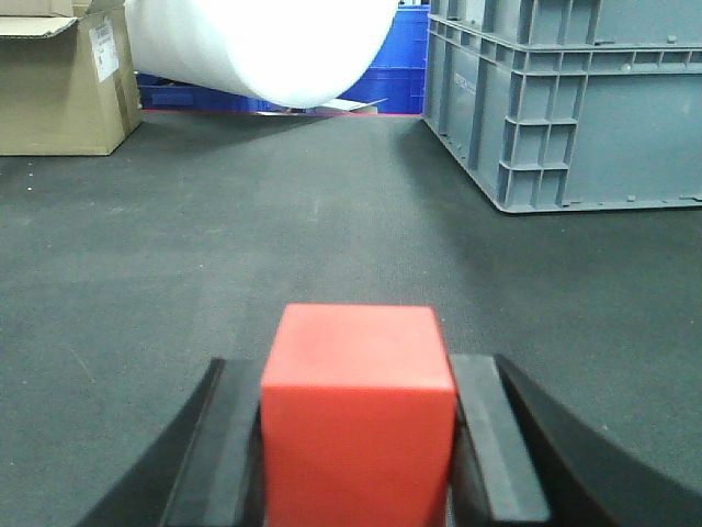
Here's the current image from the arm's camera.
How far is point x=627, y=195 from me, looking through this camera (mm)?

803 millimeters

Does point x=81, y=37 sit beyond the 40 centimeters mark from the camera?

yes

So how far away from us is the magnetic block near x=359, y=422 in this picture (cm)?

8.9 centimeters

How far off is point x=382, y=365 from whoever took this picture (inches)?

3.7 inches

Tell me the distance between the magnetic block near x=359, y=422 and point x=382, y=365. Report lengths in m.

0.010 meters

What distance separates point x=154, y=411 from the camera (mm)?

440 millimeters

